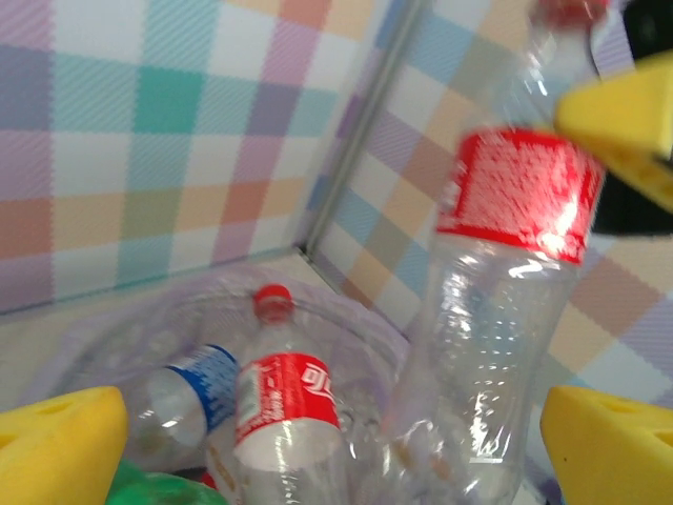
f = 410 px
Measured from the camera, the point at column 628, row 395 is 60 cm away.
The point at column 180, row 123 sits 56 cm from the camera.
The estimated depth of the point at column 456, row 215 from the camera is 17 cm.
